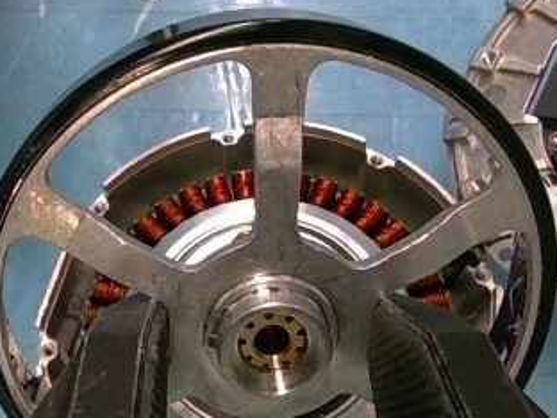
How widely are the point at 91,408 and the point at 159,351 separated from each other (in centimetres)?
1.4

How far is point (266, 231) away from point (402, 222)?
0.234 ft

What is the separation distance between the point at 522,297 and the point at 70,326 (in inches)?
2.96

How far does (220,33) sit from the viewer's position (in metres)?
0.085

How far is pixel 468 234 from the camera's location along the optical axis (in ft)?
0.323

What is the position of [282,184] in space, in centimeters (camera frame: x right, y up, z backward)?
(0.0, 0.3, -9.2)

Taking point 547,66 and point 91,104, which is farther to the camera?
point 547,66

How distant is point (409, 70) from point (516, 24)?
0.296 feet

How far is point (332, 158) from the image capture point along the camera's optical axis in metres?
0.161

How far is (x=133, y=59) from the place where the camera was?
85 mm

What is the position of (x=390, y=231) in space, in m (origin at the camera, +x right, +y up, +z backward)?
(0.024, -0.005, -0.156)

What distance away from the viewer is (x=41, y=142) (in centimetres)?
8.6

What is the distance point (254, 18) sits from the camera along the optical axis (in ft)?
0.280

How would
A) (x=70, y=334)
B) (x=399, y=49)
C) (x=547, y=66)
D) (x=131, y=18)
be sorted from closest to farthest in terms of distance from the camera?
1. (x=399, y=49)
2. (x=70, y=334)
3. (x=547, y=66)
4. (x=131, y=18)

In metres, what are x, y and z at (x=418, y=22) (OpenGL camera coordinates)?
(0.047, 0.063, -0.251)

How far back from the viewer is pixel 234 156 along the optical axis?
0.140 metres

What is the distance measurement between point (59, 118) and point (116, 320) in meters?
0.026

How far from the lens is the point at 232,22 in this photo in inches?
3.35

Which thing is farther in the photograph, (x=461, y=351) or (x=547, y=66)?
(x=547, y=66)

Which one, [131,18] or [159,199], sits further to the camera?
[131,18]

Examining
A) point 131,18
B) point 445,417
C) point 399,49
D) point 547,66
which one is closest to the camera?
point 445,417

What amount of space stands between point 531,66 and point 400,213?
0.142 feet

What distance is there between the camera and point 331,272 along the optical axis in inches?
3.81
